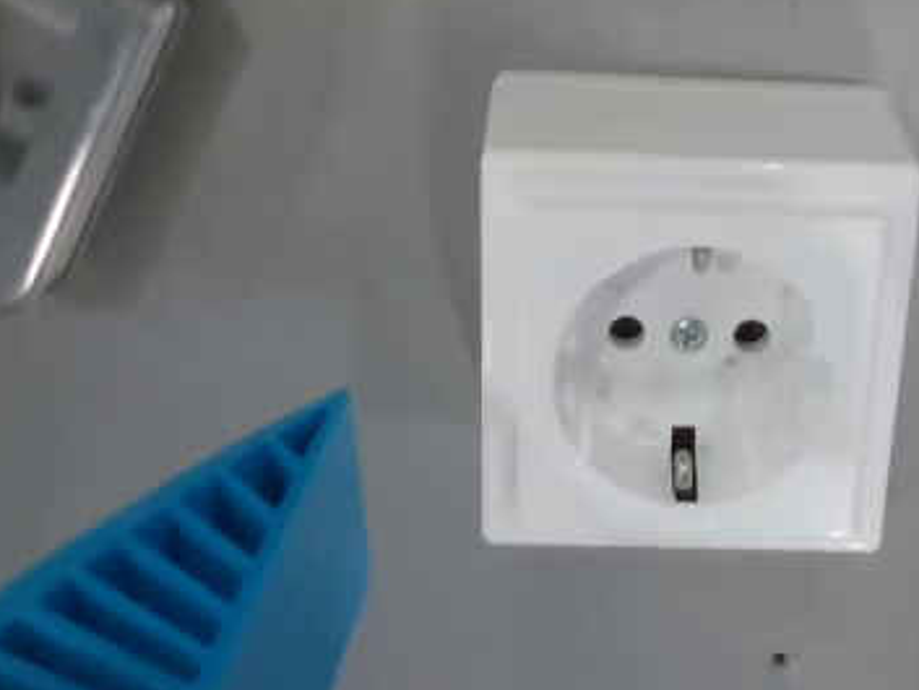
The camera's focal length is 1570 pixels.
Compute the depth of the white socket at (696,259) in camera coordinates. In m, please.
0.225
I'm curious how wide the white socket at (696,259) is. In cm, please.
6.0
